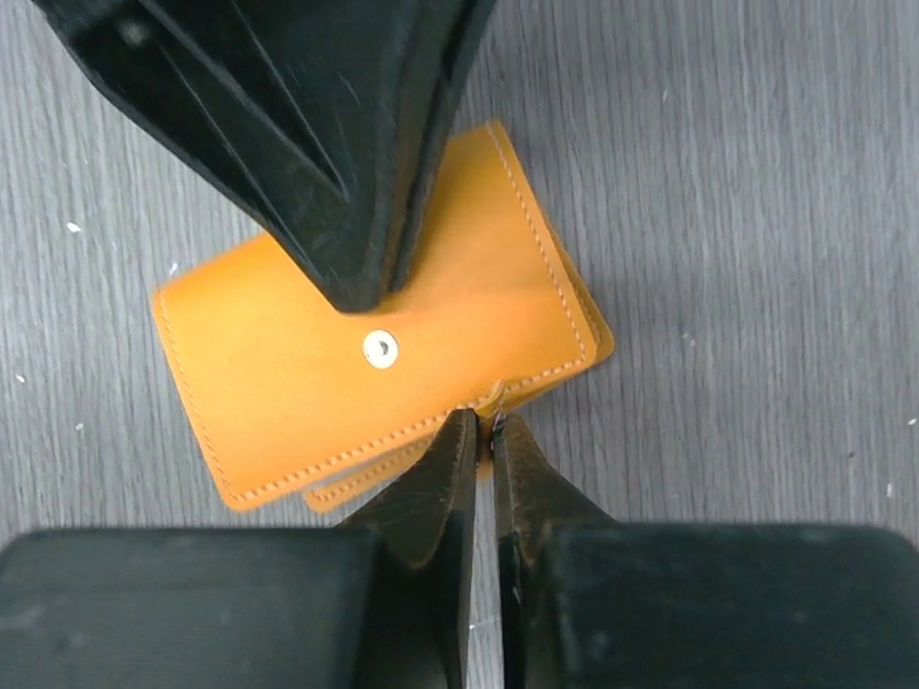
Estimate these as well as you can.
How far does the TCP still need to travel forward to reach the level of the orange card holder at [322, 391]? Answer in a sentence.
The forward distance from the fingertips along the approach axis to the orange card holder at [322, 391] is 1.2 cm.
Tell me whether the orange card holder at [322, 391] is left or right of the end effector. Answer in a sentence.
The orange card holder at [322, 391] is positioned to the gripper's left.
